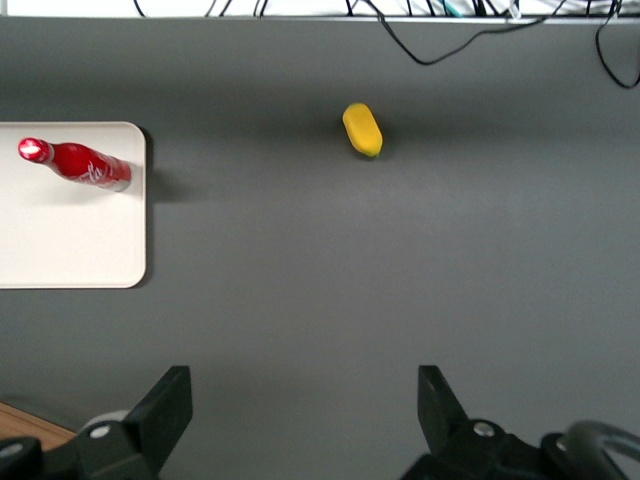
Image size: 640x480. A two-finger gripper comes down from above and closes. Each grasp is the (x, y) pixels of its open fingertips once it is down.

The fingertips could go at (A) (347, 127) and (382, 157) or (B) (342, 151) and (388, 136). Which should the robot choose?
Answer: B

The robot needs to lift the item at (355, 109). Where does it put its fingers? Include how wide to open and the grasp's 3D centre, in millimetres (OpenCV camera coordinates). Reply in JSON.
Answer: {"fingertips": [[352, 157], [371, 108]], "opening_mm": 86, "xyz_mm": [59, -171, 615]}

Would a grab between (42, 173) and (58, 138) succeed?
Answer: Yes

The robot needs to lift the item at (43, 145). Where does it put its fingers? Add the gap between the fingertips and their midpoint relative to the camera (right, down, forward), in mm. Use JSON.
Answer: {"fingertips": [[49, 176], [62, 138]], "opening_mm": 50, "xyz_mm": [-333, -103, 473]}

